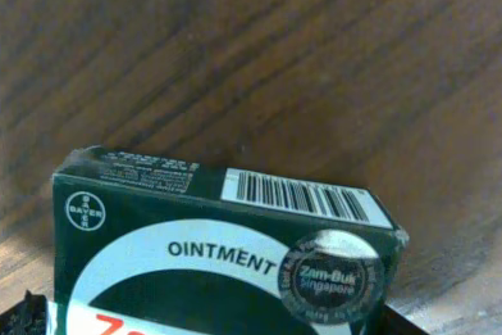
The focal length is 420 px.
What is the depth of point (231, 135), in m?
0.093
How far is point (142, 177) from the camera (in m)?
0.079
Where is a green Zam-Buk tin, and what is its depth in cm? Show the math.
Position in the image: (227, 263)
Edge pixels: (55, 278), (388, 282)
Span in the image = √((388 − 55)² + (282 − 278)²) = 333 px
Physical span ≈ 6.1 cm
Depth = focal length × physical span ÷ span in the image = 420 × 6.1 ÷ 333 = 7.7 cm
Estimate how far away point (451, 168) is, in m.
0.088
